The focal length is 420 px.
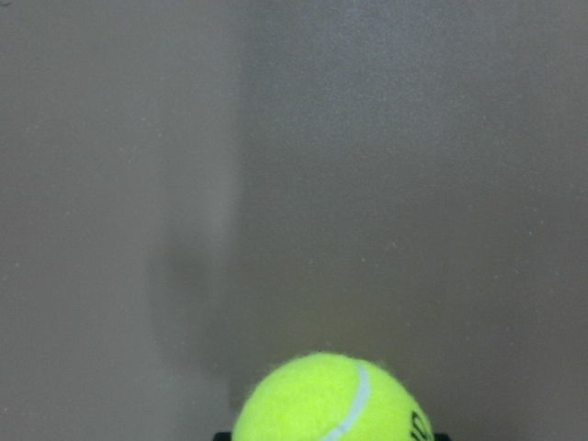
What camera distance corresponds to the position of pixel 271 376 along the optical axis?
0.460 ft

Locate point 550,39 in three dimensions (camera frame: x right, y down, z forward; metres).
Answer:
(0.100, -0.070, 0.164)

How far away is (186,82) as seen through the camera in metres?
0.18

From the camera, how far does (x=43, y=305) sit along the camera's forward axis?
0.19 meters

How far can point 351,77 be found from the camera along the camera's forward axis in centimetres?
17.1

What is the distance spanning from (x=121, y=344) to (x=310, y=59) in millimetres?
145

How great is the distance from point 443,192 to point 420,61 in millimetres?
53

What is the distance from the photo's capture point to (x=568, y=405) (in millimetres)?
169

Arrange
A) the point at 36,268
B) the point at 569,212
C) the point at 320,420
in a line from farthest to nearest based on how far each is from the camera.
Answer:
1. the point at 36,268
2. the point at 569,212
3. the point at 320,420

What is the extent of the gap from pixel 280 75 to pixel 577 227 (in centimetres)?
13.2

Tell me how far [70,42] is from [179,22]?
0.05m

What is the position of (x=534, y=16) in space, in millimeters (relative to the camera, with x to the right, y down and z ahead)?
(93, -79, 164)

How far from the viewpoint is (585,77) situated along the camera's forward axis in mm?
163

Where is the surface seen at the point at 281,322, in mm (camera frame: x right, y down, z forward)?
(-5, 43, 177)

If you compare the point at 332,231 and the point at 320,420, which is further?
the point at 332,231

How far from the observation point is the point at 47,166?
18.4 cm

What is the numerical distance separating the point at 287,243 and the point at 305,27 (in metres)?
0.09

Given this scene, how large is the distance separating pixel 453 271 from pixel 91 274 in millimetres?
153

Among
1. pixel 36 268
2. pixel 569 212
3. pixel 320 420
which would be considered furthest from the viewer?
pixel 36 268

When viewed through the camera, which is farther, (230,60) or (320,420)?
(230,60)

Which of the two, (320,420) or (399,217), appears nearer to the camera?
(320,420)

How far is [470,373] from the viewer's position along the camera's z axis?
0.17 m

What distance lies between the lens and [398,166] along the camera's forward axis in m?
0.17
